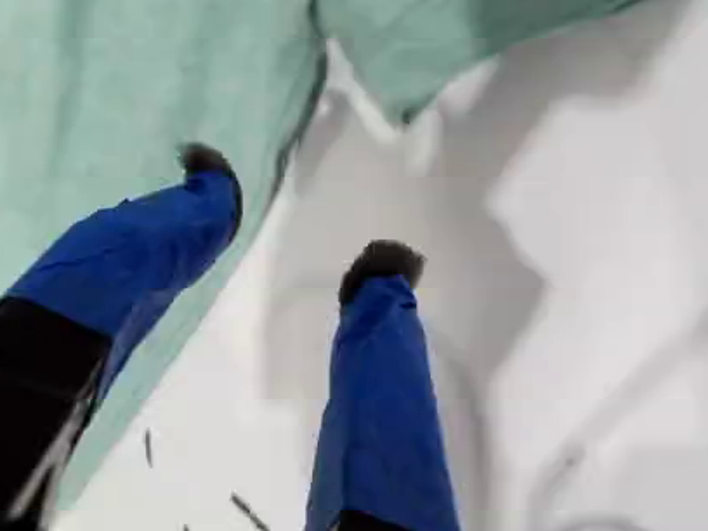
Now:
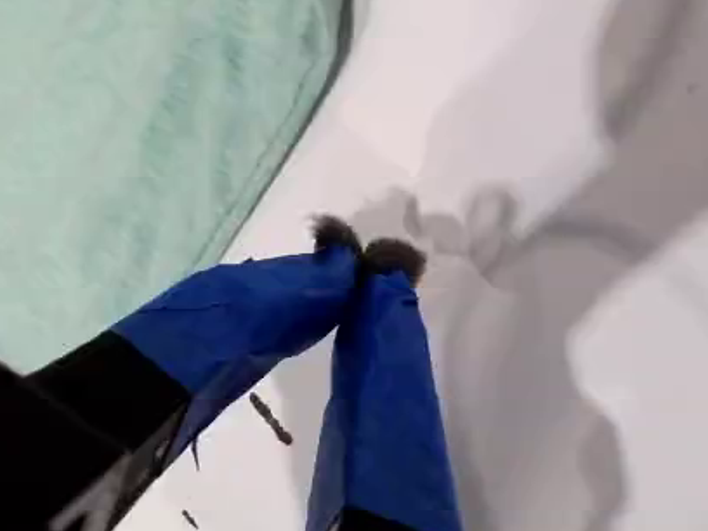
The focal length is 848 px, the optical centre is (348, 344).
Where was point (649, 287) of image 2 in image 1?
[526, 420]
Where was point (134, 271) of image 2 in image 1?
[129, 410]
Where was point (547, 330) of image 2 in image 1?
[462, 449]
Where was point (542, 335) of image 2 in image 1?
[459, 452]
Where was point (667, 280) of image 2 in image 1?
[536, 415]
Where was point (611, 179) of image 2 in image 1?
[495, 351]
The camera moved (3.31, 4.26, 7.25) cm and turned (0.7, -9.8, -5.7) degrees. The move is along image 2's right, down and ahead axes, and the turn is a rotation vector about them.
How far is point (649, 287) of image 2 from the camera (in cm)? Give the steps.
Match in image 1: (526, 420)
Lens distortion: small
Without the rotation = (526, 420) rotated by (-0.7, 9.8, 5.7) degrees = (675, 460)
Disparity in y = 460 - 287 = 173 px
Pixels from centre = 460 - 344 = 116 px
Depth = (focal length * move down - pixels from centre * move ahead) / disparity = (848 * 4.26 - 116 * 7.25) / 173 = (3612.48 - 841) / 173 = 2771.48 / 173 = 16.0 cm
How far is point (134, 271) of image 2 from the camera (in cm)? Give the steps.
Match in image 1: (129, 410)
Lens distortion: small
Without the rotation = (129, 410) rotated by (-0.7, 9.8, 5.7) degrees = (272, 404)
Disparity in x = 272 - 134 = 138 px
Pixels from centre = 272 - 348 = -76 px
Depth = (focal length * move right - pixels from centre * move ahead) / disparity = (848 * 3.31 - (-76) * 7.25) / 138 = (2806.88 - (-551)) / 138 = 3357.88 / 138 = 24.3 cm
